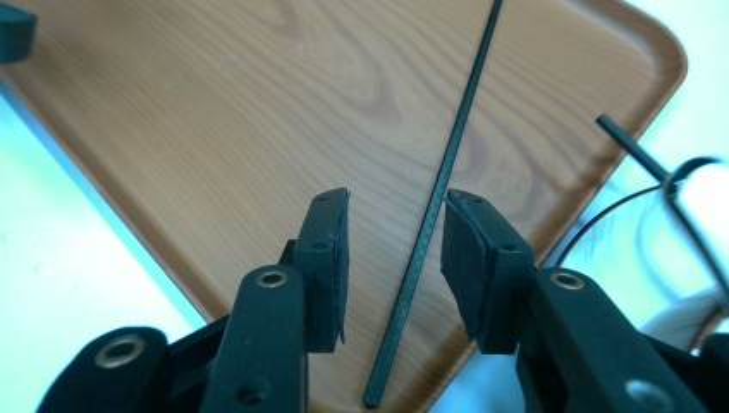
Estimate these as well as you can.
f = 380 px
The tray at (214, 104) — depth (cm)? It's 18.2 cm away.
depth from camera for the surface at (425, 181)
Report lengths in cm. 16.9 cm, roughly.
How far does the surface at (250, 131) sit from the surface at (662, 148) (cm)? The distance is about 20.3 cm.
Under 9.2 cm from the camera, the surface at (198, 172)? no
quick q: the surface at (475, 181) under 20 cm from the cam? yes
